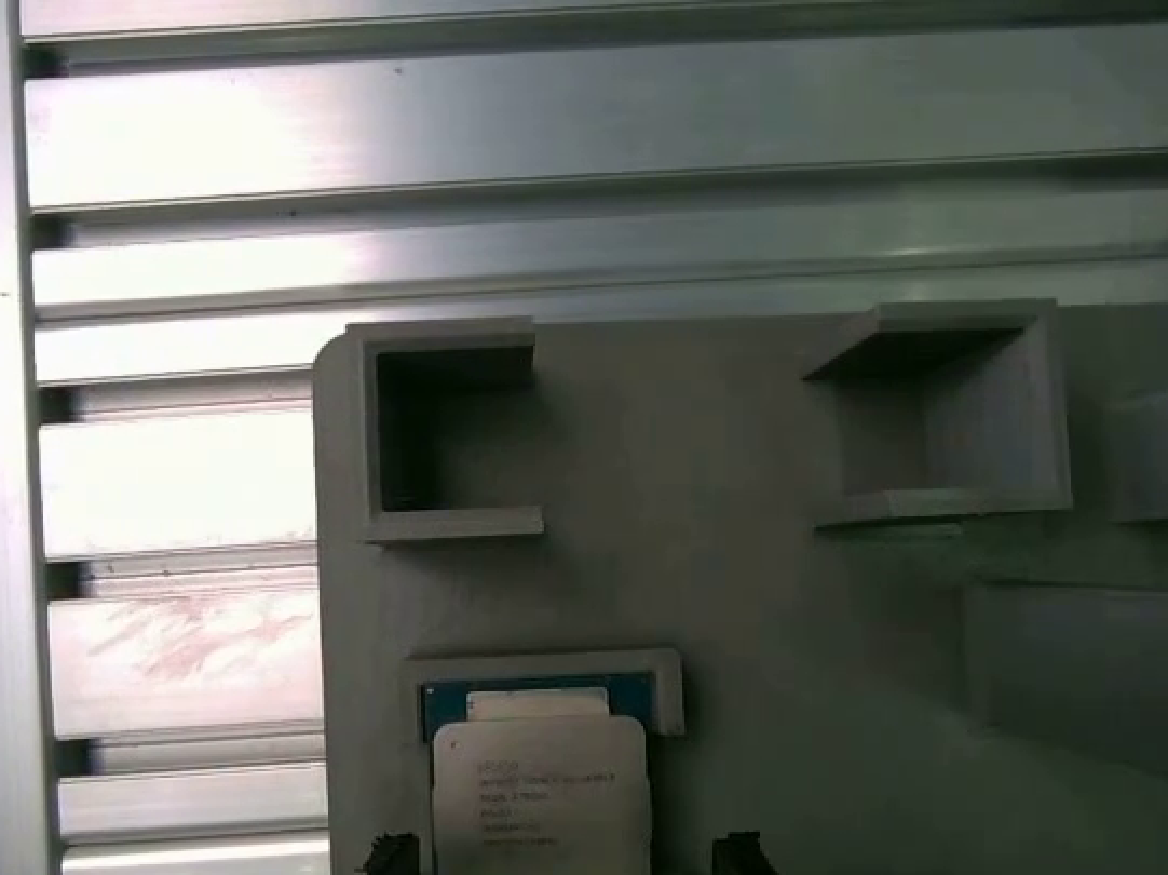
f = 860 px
Set the gripper width for the grey moulded holder near 946,389: how wide is it in cm? Number only.
4.7
